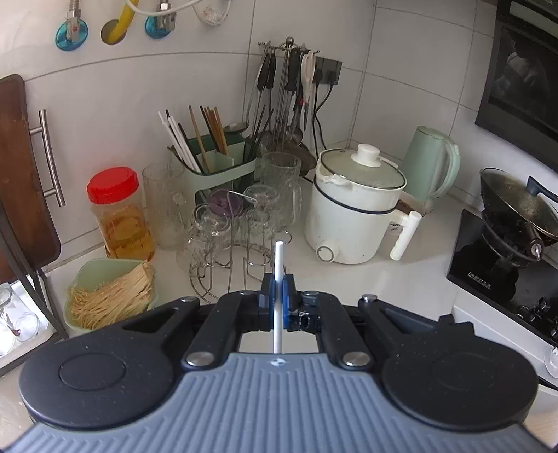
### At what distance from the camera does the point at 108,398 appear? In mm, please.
39mm

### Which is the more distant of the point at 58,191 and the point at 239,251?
the point at 239,251

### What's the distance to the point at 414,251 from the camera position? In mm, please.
583mm

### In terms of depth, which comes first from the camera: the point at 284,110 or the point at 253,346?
the point at 253,346

